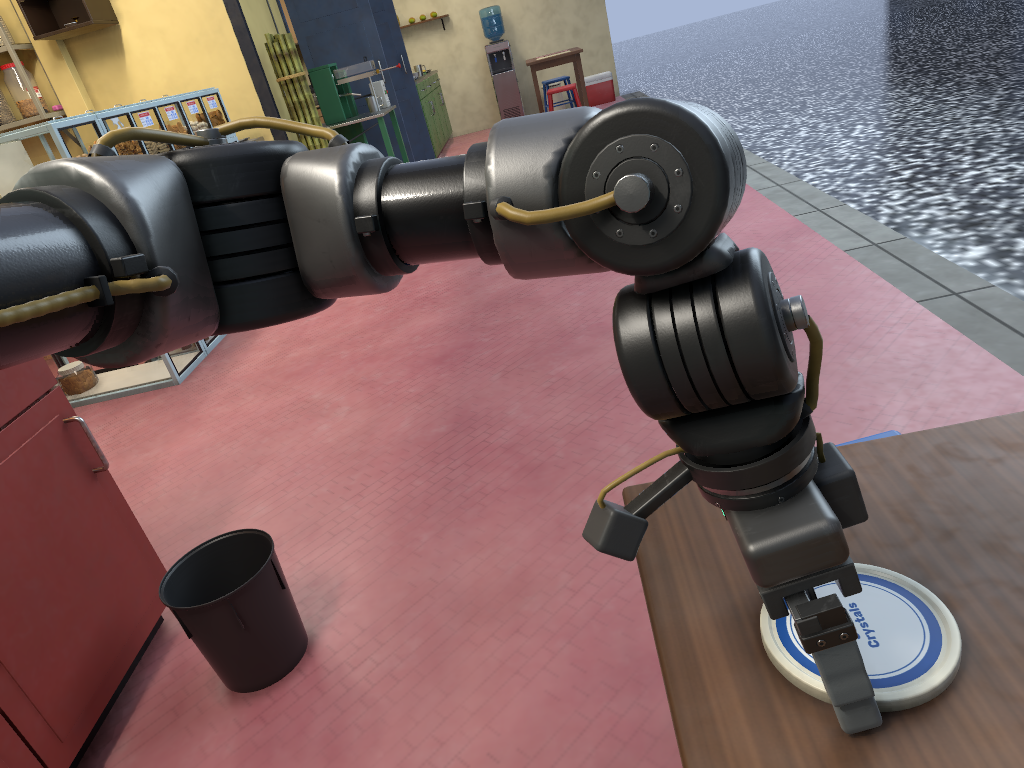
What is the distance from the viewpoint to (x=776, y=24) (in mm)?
13416

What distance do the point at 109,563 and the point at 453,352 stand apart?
63.33 inches

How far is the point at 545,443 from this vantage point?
2.157 m

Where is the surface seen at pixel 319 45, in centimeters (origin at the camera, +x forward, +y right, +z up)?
(578.4, -154.6, 271.8)

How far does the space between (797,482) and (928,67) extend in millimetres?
7154

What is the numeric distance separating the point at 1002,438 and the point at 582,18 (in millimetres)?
9551

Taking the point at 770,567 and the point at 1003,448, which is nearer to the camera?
the point at 770,567

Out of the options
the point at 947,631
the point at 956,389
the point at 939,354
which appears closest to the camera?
the point at 947,631

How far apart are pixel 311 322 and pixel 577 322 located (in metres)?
1.570

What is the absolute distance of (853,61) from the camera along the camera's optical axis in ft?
23.968

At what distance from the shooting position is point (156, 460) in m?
2.703

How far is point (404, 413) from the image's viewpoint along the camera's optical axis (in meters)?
2.562

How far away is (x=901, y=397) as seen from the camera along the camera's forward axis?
1.937 m

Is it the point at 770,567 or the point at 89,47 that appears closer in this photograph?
the point at 770,567

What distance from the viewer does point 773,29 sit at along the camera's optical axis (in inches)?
497.69

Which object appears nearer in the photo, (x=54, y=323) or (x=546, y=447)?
(x=54, y=323)

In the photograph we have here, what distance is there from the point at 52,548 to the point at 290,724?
588mm

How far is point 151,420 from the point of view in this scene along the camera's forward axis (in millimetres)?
3076

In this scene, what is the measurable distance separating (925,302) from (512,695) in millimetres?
1905

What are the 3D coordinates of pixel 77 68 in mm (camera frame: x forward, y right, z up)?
(4767, -2875, 2088)

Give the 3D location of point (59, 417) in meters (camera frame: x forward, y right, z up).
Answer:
(1.521, -0.955, -0.071)

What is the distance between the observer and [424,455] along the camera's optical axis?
7.426 feet

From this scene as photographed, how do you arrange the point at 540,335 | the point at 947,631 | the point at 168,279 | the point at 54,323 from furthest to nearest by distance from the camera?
the point at 540,335 → the point at 947,631 → the point at 168,279 → the point at 54,323
